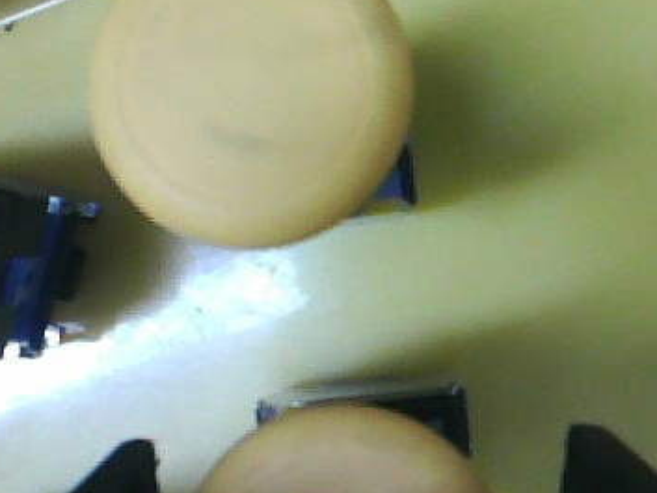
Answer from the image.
[request] Please tell me the depth of point (505, 64) as seen from the camera. Reply in plain English.
[reply] Depth: 17.9 cm.
[request] In this picture, how far from the camera is point (58, 12)? Reply in plain English.
[reply] About 18.6 cm.
[request] Of the two, point (110, 350) and point (188, 231), which one is farther back? Reply in plain English.
[reply] Point (110, 350) is farther.
